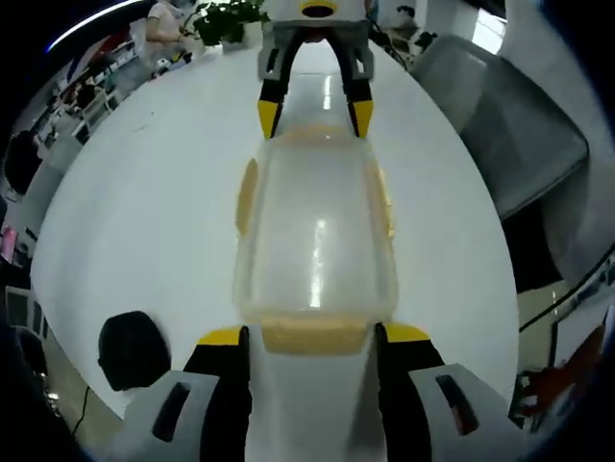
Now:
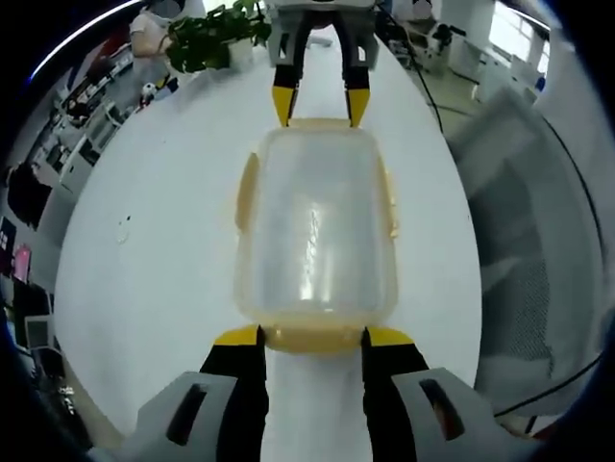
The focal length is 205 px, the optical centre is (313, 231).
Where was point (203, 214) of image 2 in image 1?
[230, 90]
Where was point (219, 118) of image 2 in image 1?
[238, 63]
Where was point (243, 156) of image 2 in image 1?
hidden
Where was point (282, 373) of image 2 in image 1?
[292, 141]
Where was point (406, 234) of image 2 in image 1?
[381, 91]
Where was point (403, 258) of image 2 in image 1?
[380, 97]
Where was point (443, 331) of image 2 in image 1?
[428, 132]
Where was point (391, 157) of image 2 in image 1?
hidden
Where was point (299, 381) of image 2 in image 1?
[310, 144]
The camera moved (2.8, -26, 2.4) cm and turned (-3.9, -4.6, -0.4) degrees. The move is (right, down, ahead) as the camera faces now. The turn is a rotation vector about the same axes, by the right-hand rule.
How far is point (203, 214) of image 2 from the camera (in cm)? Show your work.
Same point in image 1: (230, 90)
Lens distortion: too large to triangulate
Estimated depth ≈ 26.2 cm
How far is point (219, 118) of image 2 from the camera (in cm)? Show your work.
Same point in image 1: (238, 63)
Lens distortion: too large to triangulate
Estimated depth ≈ 36.2 cm
